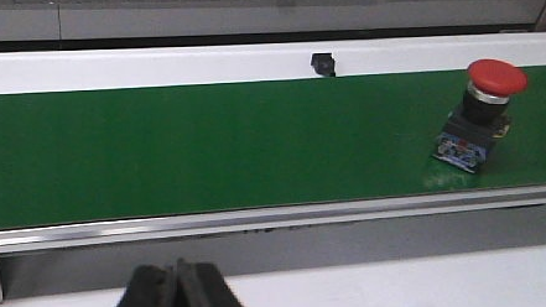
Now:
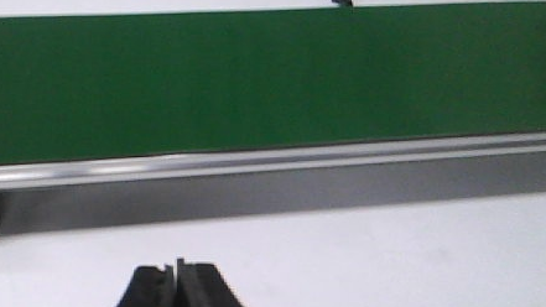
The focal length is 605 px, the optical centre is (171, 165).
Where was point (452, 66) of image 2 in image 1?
[429, 129]
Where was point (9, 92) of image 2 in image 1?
[19, 162]
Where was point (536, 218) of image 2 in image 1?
[520, 271]
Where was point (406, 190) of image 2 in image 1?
[395, 246]
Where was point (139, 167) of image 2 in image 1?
[141, 228]
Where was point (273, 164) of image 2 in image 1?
[265, 223]
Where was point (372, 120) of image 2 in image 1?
[356, 181]
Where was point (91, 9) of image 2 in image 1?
[93, 85]
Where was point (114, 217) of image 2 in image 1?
[117, 278]
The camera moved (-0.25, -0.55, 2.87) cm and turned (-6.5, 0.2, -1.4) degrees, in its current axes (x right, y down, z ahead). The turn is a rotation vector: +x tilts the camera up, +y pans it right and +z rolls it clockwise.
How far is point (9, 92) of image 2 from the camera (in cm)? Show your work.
In image 1: (19, 162)
Lens distortion: small
With the camera's turn undone = (19, 162) rotated by (6.5, -0.2, 1.4) degrees = (17, 89)
Parallax in x = 17 − 9 = 8 px, too small to triangulate
Estimated depth ≈ 39.7 cm
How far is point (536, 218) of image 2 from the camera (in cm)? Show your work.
In image 1: (520, 271)
Lens distortion: small
With the camera's turn undone = (520, 271) rotated by (6.5, -0.2, 1.4) degrees = (511, 209)
Parallax in x = 511 − 536 = -25 px
Pixels from centre = 511 − 171 = 340 px
Depth = (focal length × move right − pixels from centre × move ahead) / parallax = (605 × (-0.25) − 340 × 2.87) / (-25) = (-151.25 − 975.8) / (-25) = -1127.05 / (-25) = 45.1 cm
